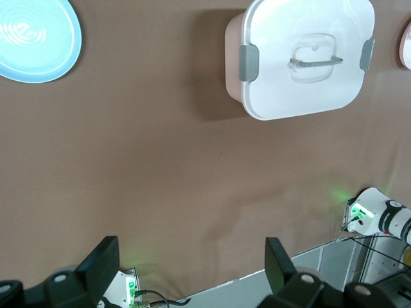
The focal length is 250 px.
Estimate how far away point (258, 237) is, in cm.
88.8
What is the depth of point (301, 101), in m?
0.549
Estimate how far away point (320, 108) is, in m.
0.580
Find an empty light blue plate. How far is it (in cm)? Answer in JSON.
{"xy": [35, 38], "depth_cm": 45.6}
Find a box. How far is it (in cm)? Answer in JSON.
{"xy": [301, 83], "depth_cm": 52.9}
